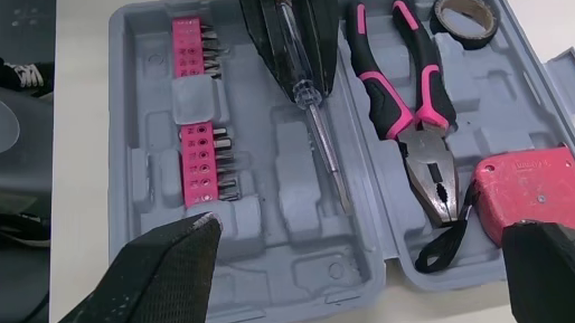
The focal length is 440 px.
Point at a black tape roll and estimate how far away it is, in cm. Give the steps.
Position in the image: (458, 2)
Opposite edges: (434, 3), (493, 35)
Apparent span = √((493 - 434)² + (35 - 3)²) = 67 px
Actual span ≈ 4.2 cm
Depth = focal length × actual span / apparent span = 440 × 4.2 / 67 = 27.6 cm
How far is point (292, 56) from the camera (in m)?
0.221
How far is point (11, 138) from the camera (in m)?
0.315
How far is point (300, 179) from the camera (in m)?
0.215
